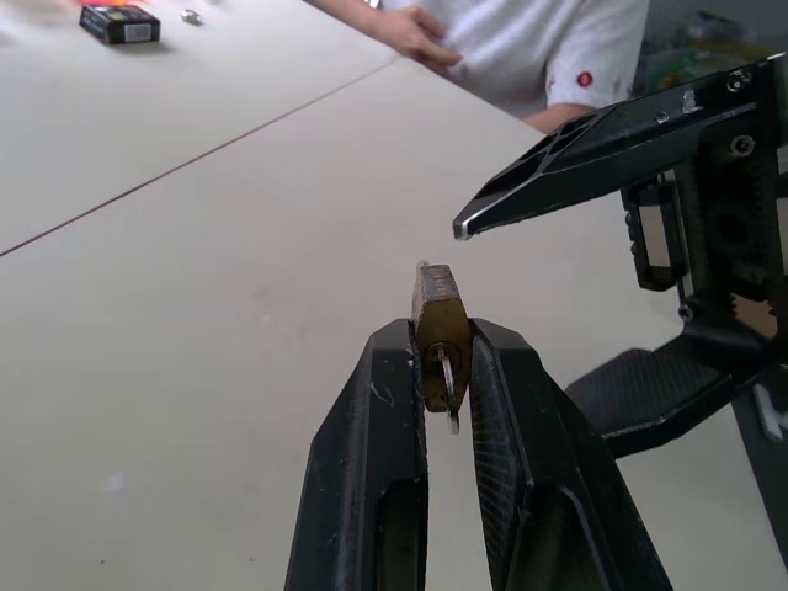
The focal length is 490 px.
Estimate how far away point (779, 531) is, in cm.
22.9
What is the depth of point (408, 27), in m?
0.664
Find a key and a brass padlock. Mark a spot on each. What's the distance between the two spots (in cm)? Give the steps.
Key: at (448, 378), depth ≈ 9.3 cm
Brass padlock: at (438, 324), depth ≈ 9.3 cm
Offset in the image plane ≈ 1.1 cm
Depth offset = 9.3 - 9.3 = 0.0 cm
Straight-line distance = sqrt(offset in the image plane^2 + depth offset^2) = sqrt(1.1^2 + 0.0^2) = 1.1 cm
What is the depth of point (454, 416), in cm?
9.5
